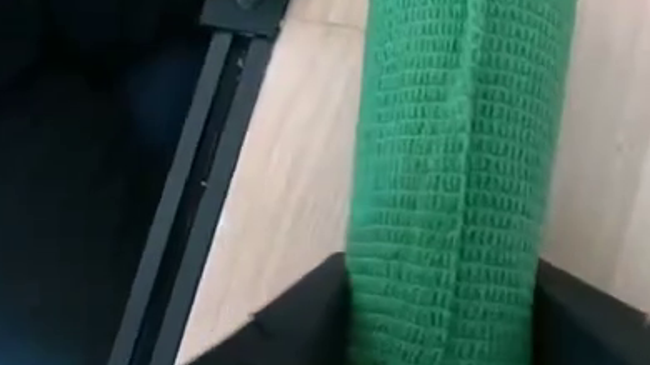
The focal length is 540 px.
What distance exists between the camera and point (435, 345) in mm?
77

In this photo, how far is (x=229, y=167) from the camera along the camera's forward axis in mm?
127

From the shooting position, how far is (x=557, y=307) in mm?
78

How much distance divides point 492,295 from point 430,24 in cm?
4.2

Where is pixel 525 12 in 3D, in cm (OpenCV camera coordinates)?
(3.1, -2.6, 8.0)

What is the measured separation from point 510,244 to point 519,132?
0.02 metres

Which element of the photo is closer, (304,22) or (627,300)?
(627,300)

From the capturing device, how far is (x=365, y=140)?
0.297 feet

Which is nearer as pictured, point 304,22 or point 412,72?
point 412,72

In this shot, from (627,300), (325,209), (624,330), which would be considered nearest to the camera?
(624,330)

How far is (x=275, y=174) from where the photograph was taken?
0.12 m

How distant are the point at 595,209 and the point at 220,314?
8.2 cm

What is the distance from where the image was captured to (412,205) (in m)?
0.08

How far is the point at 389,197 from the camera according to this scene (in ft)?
0.27

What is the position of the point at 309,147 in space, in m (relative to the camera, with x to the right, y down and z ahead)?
(-0.003, -0.008, 0.121)

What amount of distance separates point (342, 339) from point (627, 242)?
0.06 meters

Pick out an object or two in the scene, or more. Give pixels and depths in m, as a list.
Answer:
- green bandage roll (460, 145): 0.079 m

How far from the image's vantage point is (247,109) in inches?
5.00
